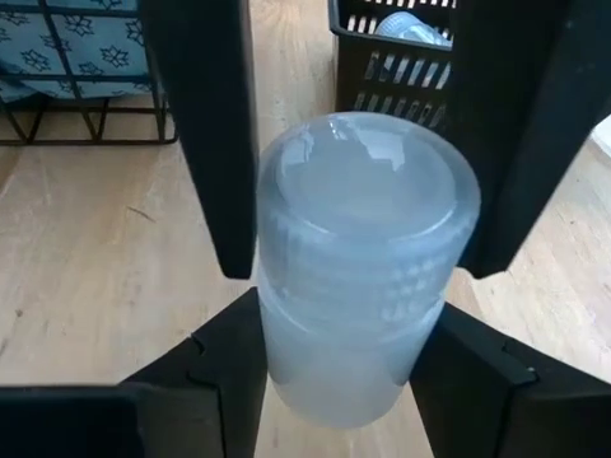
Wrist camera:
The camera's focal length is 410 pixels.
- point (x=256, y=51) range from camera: 26.6 cm
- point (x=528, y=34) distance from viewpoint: 5.3 cm
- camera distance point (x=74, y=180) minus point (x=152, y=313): 3.3 cm
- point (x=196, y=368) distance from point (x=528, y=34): 6.5 cm
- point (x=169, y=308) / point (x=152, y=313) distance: 0.6 cm
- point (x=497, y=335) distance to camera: 7.7 cm
